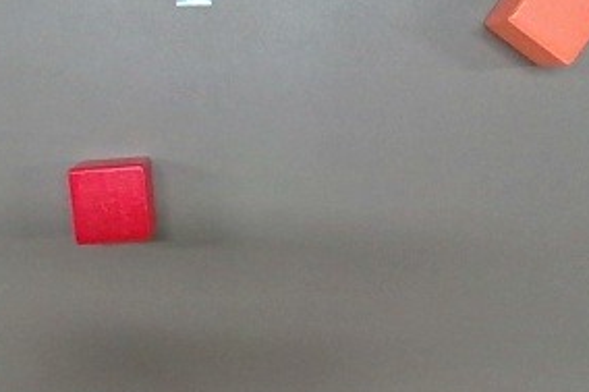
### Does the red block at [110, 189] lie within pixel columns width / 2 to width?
No.

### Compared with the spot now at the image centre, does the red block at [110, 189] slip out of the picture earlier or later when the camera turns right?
Earlier.

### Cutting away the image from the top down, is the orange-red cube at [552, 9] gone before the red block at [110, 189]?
Yes.

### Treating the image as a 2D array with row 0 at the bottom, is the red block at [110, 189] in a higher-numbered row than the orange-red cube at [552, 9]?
No.

